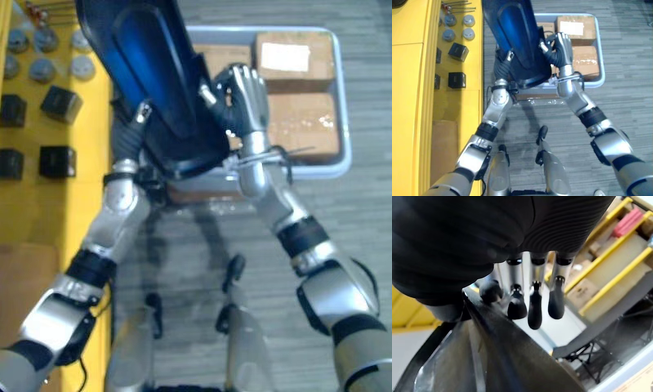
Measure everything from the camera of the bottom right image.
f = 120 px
> is the spot at pixel (496,295) behind the spot at pixel (481,344) depth-wise
Yes or no?
Yes
> What distance is there between the spot at pixel (496,295) and the housing at (493,359) in mm? Reply in plain English.
My estimate is 57mm.
> What is the Euclidean distance between the spot at pixel (462,364) and the spot at pixel (441,329) in mm? Reply in plain English.
Roughly 30mm in a straight line.
> For this image, determine the depth of the spot at pixel (525,238). [mm] Reply in plain English.
I'd say 70mm.
